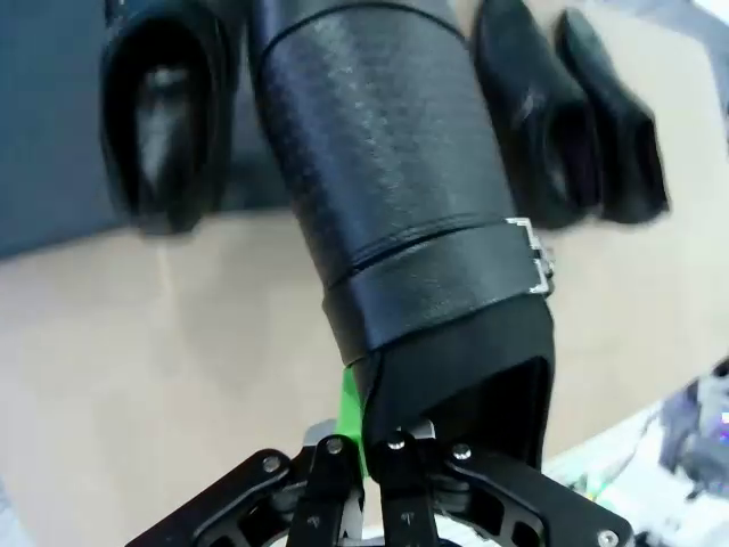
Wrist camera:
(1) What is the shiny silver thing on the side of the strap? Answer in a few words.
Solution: A metal buckle
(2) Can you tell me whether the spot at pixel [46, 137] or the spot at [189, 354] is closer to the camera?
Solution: the spot at pixel [46, 137]
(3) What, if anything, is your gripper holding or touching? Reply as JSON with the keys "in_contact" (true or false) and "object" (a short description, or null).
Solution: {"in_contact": true, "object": "black boot with a buckled strap"}
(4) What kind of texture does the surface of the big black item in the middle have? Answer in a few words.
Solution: A fine, pebbled leather-like grain
